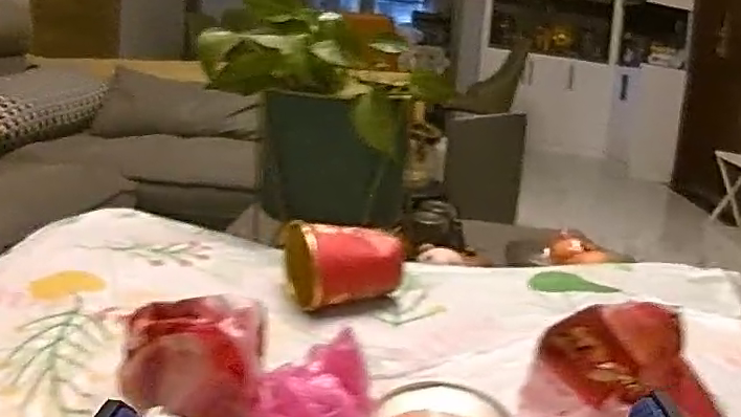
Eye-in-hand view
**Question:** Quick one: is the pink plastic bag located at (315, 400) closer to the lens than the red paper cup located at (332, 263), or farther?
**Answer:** closer

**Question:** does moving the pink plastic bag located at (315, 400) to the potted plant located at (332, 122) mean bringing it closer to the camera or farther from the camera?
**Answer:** farther

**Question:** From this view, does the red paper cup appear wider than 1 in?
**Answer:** yes

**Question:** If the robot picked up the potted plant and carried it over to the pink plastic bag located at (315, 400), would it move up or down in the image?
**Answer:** down

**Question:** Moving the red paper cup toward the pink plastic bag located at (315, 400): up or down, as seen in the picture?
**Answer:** down

